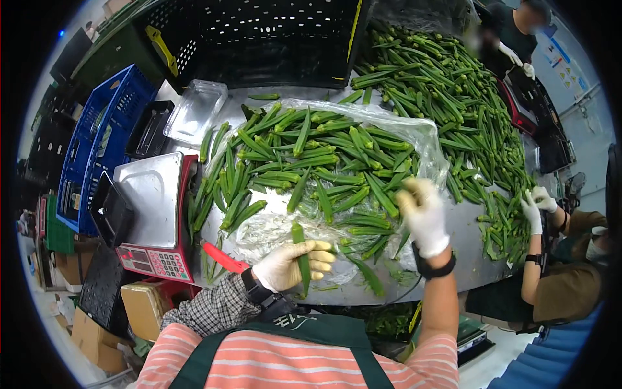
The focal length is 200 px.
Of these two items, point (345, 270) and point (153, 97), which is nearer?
point (345, 270)

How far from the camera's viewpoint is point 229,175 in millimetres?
444

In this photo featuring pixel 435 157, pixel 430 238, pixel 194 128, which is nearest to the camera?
pixel 430 238

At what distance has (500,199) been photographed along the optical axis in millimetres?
500

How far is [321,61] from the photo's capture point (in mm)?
576

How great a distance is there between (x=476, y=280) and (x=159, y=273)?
0.94 m

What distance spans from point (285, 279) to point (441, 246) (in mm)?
255

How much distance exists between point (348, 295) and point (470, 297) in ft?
2.39

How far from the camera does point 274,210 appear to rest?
459 mm

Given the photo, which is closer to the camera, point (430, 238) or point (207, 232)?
point (430, 238)

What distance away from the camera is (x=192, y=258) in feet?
1.33

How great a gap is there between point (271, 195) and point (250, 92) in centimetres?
33.6

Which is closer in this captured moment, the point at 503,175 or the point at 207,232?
the point at 207,232

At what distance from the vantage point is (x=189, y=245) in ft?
1.30

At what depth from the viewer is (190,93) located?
48.0 cm

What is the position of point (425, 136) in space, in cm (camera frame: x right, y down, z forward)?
(25.7, -14.2, 41.0)

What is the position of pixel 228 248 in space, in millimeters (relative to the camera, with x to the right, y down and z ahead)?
(-215, 127, 432)

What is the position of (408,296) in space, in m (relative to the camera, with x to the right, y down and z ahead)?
(0.239, 0.267, 0.438)

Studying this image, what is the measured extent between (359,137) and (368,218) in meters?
0.18

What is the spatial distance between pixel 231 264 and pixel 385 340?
1.14 metres

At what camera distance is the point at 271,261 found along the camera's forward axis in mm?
291

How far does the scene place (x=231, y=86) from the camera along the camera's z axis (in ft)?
1.72

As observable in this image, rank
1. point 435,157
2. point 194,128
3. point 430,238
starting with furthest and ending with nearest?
point 194,128 → point 435,157 → point 430,238
